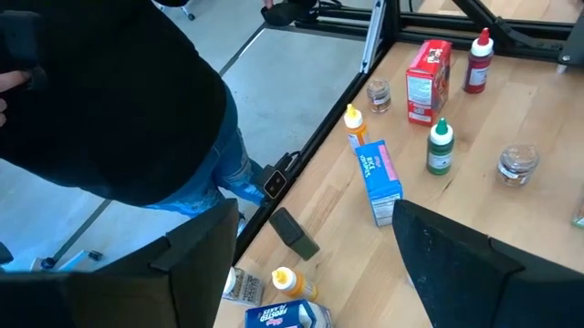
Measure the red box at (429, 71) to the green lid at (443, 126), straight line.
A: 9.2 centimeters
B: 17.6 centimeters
A

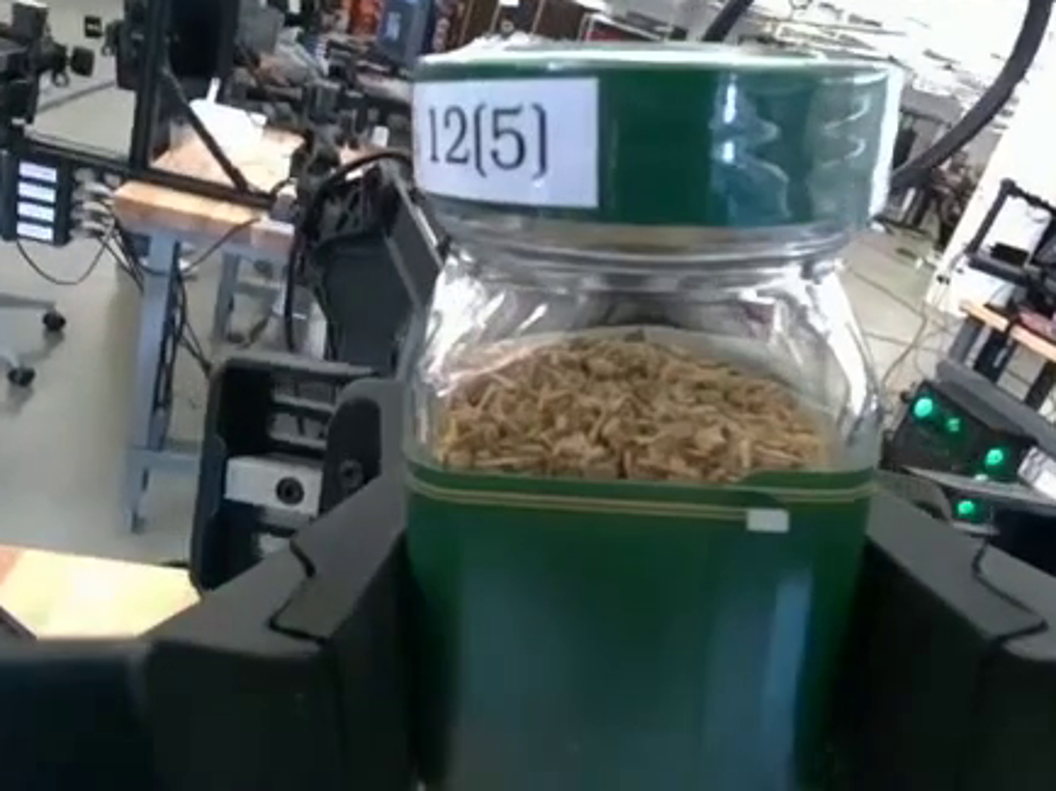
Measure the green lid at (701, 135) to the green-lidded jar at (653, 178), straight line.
0.5 centimeters

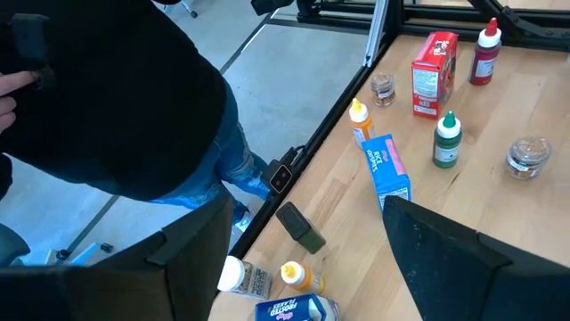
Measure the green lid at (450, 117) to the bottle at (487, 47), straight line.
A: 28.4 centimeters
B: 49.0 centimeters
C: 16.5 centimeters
C

